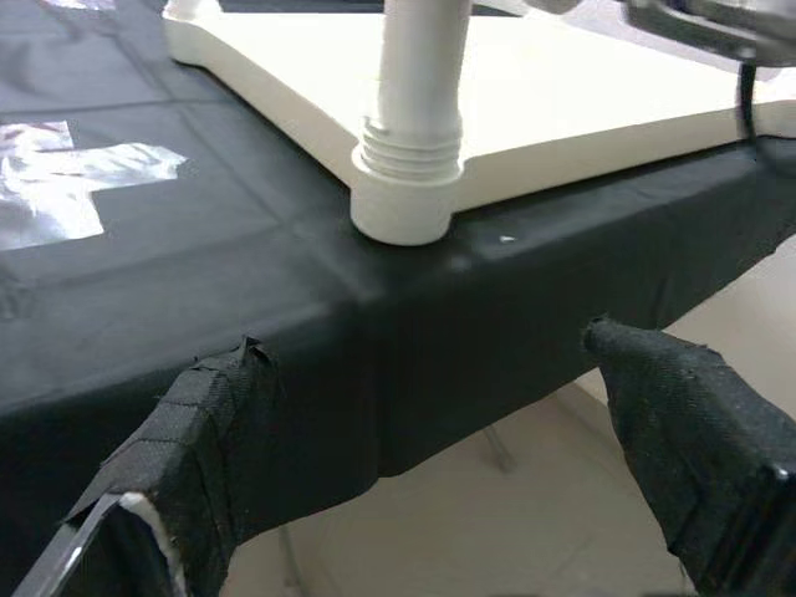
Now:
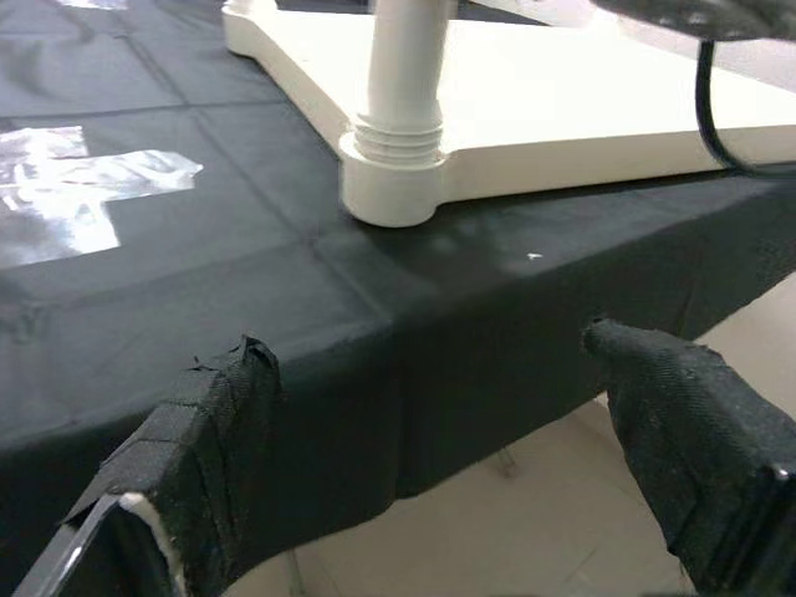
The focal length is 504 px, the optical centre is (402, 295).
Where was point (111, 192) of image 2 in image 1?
[97, 182]
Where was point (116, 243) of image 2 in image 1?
[101, 229]
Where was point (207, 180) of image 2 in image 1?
[190, 171]
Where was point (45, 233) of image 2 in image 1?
[31, 220]
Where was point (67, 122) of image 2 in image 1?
[53, 117]
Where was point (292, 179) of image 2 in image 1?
[275, 170]
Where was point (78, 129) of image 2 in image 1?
[64, 124]
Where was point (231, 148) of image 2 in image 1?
[216, 141]
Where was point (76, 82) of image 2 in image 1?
[63, 79]
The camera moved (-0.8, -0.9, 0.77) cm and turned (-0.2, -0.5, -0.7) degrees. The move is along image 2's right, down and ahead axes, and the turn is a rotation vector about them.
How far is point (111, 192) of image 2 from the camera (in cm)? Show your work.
Match in image 1: (97, 182)
Lens distortion: small
Corrected for the turn = (97, 182) rotated by (0.2, 0.5, 0.7) degrees = (104, 177)
Disparity in y = 177 − 192 = -15 px
Pixels from centre = 177 − 295 = -118 px
Depth = (focal length × move down − pixels from centre × move ahead) ÷ disparity = (504 × (-0.9) − (-118) × 0.77) ÷ (-15) = (-453.6 − (-90.86)) ÷ (-15) = -362.74 ÷ (-15) = 24.2 cm
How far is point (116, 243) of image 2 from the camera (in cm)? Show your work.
Match in image 1: (101, 229)
Lens distortion: small
Corrected for the turn = (101, 229) rotated by (0.2, 0.5, 0.7) degrees = (108, 224)
Disparity in y = 224 − 243 = -19 px
Pixels from centre = 224 − 295 = -71 px
Depth = (focal length × move down − pixels from centre × move ahead) ÷ disparity = (504 × (-0.9) − (-71) × 0.77) ÷ (-19) = (-453.6 − (-54.67)) ÷ (-19) = -398.93 ÷ (-19) = 21.0 cm
